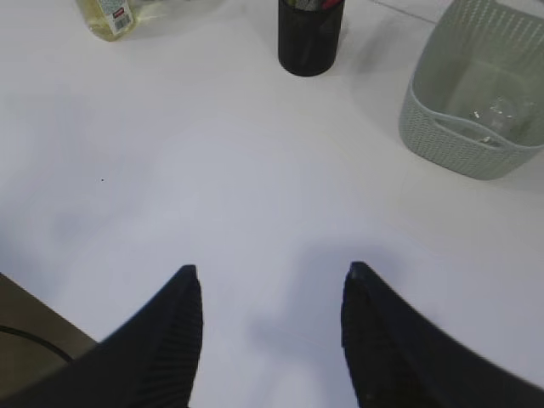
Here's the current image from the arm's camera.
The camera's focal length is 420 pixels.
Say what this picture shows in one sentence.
A white tabletop seen from above, with a grey-green basket, a black cylindrical container and part of a bottle of yellowish liquid near its far side, and two dark gripper fingers in the foreground.
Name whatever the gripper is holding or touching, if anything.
Nothing; the gripper is empty.
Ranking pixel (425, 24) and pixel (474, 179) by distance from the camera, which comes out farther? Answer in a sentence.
In this photo, of pixel (425, 24) and pixel (474, 179), the more distant one is pixel (425, 24).
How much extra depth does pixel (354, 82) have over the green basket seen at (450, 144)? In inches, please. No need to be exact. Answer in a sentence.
Pixel (354, 82) sits deeper in the scene than the green basket seen at (450, 144), by 4 in.
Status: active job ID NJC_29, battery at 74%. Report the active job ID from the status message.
NJC_29
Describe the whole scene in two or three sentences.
Two dark gripper fingers reach over a mostly empty white table. Along the top of the view are a bottle of pale yellow liquid on the left, a black cylindrical container in the middle and a grey-green basket with something clear inside on the right. At the lower left, past the table's edge, a brownish surface and a dark cable can be seen.
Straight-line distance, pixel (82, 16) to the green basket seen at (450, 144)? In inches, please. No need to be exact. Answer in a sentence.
The distance of pixel (82, 16) from the green basket seen at (450, 144) is about 20 in.
